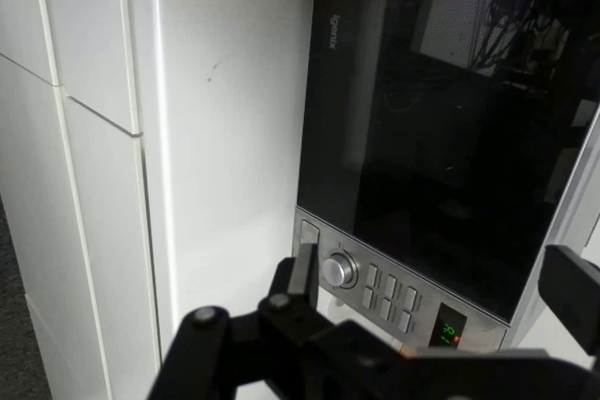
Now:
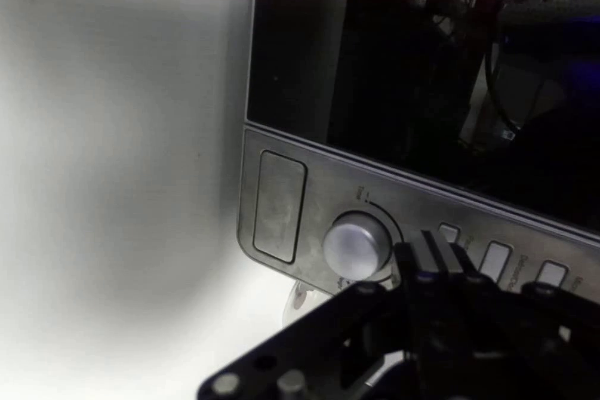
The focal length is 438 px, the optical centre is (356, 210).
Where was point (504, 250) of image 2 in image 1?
[393, 279]
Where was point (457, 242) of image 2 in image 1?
[377, 273]
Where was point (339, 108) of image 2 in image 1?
[330, 205]
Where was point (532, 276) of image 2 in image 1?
[406, 293]
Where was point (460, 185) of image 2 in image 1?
[376, 247]
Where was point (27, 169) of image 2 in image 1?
[203, 229]
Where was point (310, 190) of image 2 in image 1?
[320, 240]
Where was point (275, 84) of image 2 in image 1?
[306, 189]
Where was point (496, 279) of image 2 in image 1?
[392, 293]
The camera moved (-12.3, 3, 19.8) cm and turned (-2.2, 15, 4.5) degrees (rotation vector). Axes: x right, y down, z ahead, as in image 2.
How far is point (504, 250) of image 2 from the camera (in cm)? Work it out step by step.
In image 1: (393, 279)
Lens distortion: small
With the camera's turn undone = (393, 279) rotated by (2.2, -15, -4.5) degrees = (282, 264)
Parallax in x = 282 − 504 = -222 px
Pixels from centre = 282 − 356 = -74 px
Depth = (focal length × move right − pixels from centre × move ahead) / parallax = (438 × (-12.3) − (-74) × 19.8) / (-222) = (-5387.4 − (-1465.2)) / (-222) = -3922.2 / (-222) = 17.7 cm
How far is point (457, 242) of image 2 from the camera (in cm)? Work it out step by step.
In image 1: (377, 273)
Lens distortion: small
With the camera's turn undone = (377, 273) rotated by (2.2, -15, -4.5) degrees = (266, 260)
Parallax in x = 266 − 457 = -191 px
Pixels from centre = 266 − 356 = -90 px
Depth = (focal length × move right − pixels from centre × move ahead) / parallax = (438 × (-12.3) − (-90) × 19.8) / (-191) = (-5387.4 − (-1782)) / (-191) = -3605.4 / (-191) = 18.9 cm
